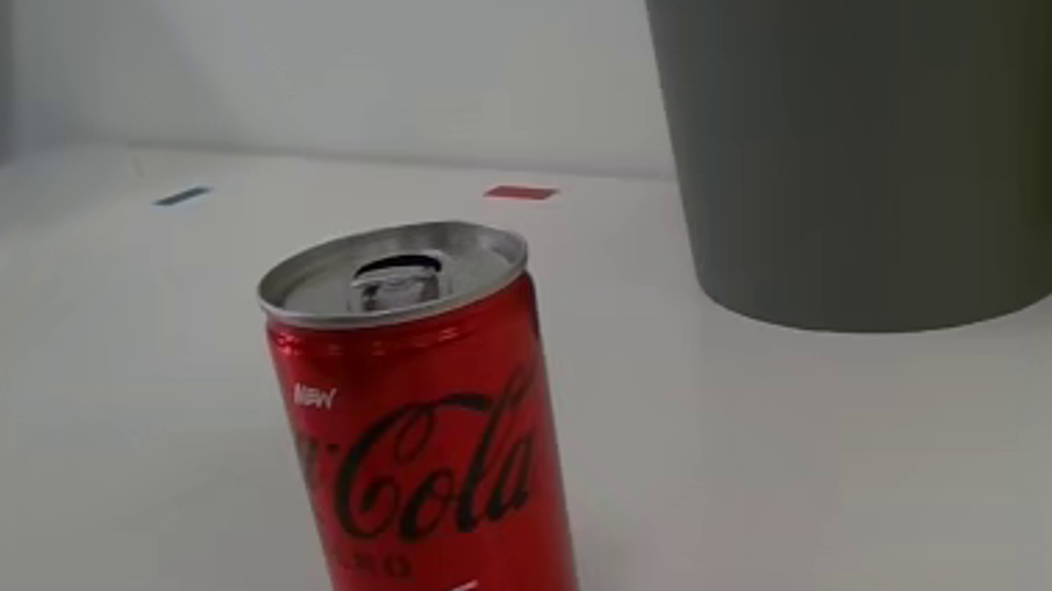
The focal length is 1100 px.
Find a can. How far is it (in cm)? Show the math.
Pixel: (431, 486)
Edge pixels: (315, 513), (559, 462)
Apparent span = √((559 - 315)² + (513 - 462)²) = 249 px
Real span ≈ 4.9 cm
Depth = focal length · real span / apparent span = 1100 · 4.9 / 249 = 21.6 cm
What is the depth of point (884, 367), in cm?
38.0
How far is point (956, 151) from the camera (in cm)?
37.3
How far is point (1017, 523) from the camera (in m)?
0.29
